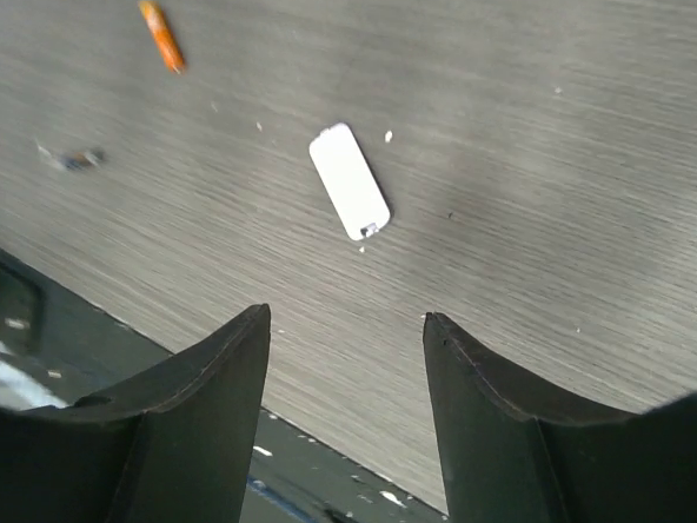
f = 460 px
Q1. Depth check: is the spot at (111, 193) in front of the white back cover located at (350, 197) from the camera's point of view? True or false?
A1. false

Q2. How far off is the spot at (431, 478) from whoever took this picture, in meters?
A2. 0.262 meters

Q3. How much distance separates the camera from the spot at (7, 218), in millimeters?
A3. 386 millimeters

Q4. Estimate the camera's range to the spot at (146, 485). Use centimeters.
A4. 6.3 centimeters

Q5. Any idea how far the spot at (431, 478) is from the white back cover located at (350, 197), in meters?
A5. 0.167 meters

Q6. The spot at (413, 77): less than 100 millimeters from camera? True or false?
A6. false

